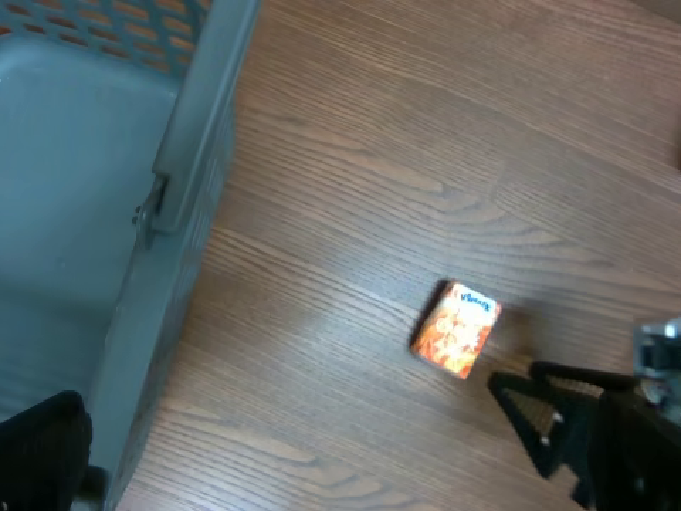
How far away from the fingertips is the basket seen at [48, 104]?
Right now, the basket seen at [48, 104] is 16.8 inches from the gripper tips.

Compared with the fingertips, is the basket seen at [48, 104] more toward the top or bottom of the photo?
The basket seen at [48, 104] is nearer the top of the photo than the fingertips.

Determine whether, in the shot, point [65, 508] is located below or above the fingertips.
In the shot, point [65, 508] is below the fingertips.

